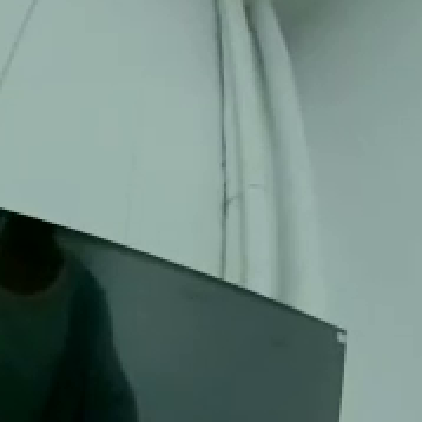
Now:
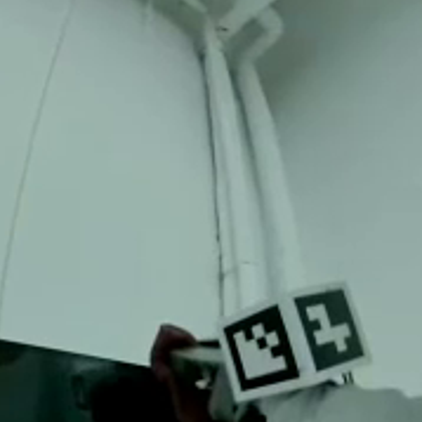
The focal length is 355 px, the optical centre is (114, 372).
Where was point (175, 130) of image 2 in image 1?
[180, 53]
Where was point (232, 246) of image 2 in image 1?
[238, 171]
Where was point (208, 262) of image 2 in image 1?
[212, 189]
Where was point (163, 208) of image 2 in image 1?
[163, 127]
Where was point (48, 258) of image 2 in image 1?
[25, 164]
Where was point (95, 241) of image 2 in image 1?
[81, 151]
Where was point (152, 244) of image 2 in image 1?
[147, 161]
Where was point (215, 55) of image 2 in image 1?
out of view
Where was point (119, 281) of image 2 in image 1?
[107, 196]
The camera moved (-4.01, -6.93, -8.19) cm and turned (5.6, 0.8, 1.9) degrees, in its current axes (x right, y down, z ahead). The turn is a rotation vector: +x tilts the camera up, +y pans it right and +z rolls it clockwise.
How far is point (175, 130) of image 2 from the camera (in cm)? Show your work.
Match in image 1: (180, 53)
Lens distortion: too large to triangulate
Depth ≈ 90.4 cm
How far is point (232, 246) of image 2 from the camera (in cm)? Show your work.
Match in image 1: (238, 171)
Lens distortion: too large to triangulate
Depth ≈ 81.2 cm
